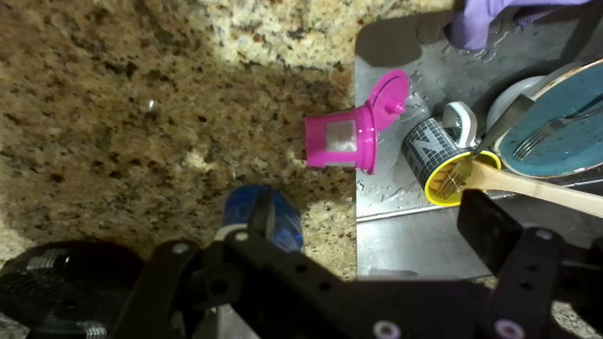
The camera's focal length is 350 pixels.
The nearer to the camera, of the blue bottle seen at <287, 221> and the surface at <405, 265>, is the blue bottle seen at <287, 221>.
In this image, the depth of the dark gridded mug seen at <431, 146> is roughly 43.0 cm.
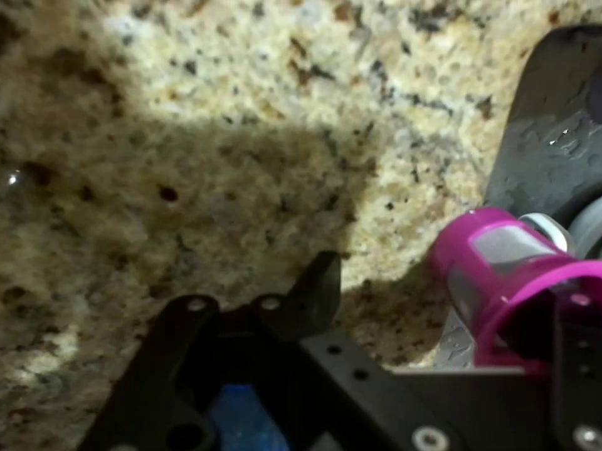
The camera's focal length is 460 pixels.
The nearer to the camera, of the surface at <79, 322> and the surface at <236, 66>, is the surface at <236, 66>.
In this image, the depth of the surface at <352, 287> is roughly 17.1 cm.
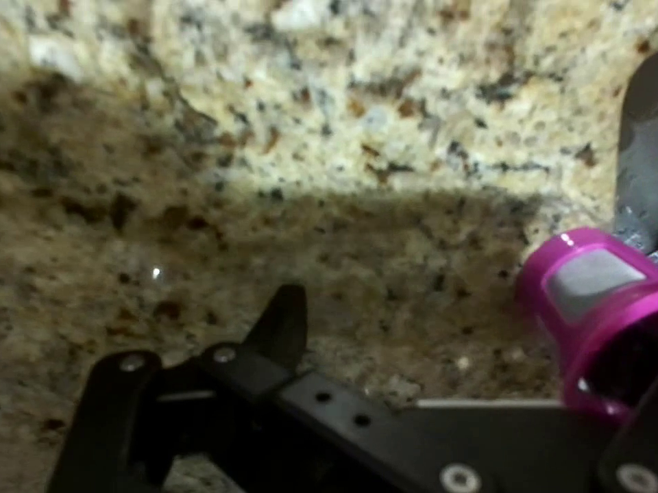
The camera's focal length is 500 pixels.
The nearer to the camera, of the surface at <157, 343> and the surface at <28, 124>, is the surface at <28, 124>.
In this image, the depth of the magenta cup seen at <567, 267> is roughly 14.3 cm.
